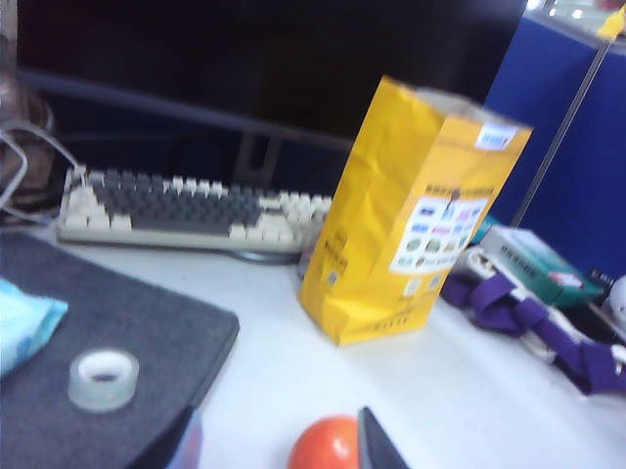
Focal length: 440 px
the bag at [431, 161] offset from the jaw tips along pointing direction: 31.9 cm
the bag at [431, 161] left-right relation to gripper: Right
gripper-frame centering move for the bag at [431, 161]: 10.6 cm to the right, 5.6 cm down
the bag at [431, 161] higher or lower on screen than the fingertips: Higher
